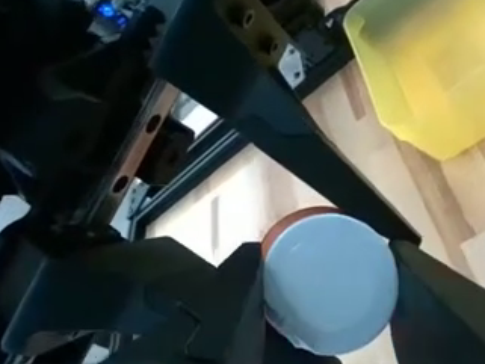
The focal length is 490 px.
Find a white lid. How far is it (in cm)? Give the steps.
Pixel: (330, 263)
Edges: (330, 213), (330, 354)
Size in the image = 354 - 213 = 141 px
True size ≈ 2.7 cm
Distance = focal length * true size / size in the image = 490 * 2.7 / 141 = 9.4 cm
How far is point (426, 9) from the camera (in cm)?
47.8
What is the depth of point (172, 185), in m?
0.686
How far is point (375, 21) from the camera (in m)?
0.483
